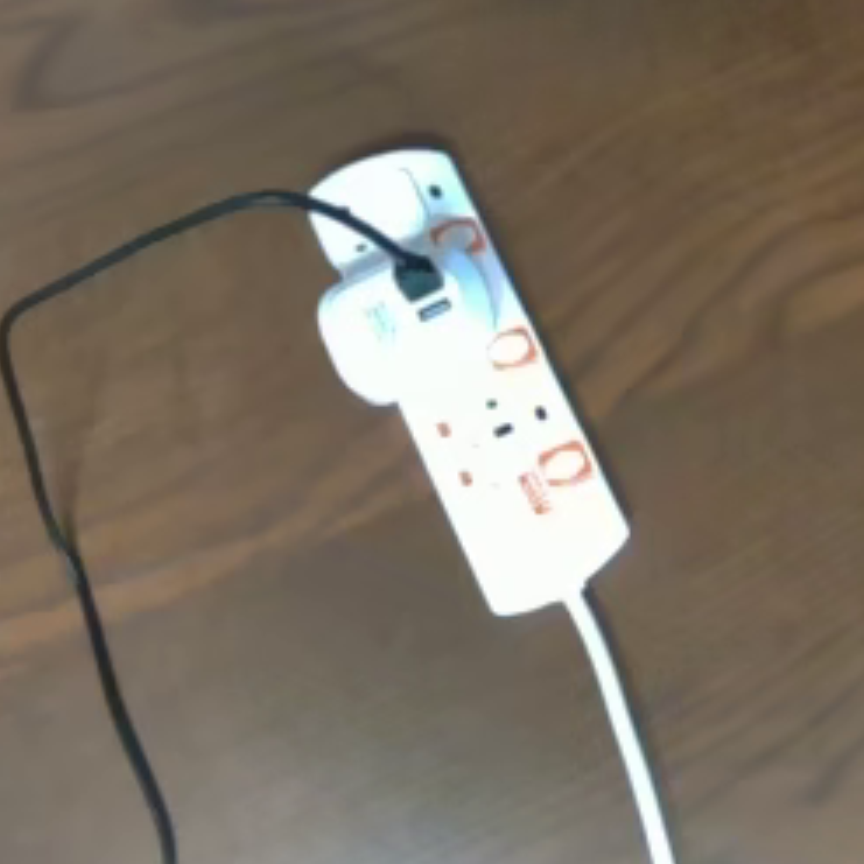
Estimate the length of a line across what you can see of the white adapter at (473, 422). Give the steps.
True size ≈ 20.6 cm
Edges: (347, 170), (561, 598)
Size in the image = √((561 − 347)² + (598 − 170)²) = 479 px
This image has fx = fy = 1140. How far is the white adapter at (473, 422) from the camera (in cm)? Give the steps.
Distance = focal length × true size / size in the image = 1140 × 20.6 / 479 = 49.0 cm
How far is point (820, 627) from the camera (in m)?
0.471
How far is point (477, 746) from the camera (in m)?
0.475
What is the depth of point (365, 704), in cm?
48.3
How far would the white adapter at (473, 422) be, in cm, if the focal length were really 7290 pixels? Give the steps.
Distance = focal length × true size / size in the image = 7290 × 20.6 / 479 = 313.5 cm
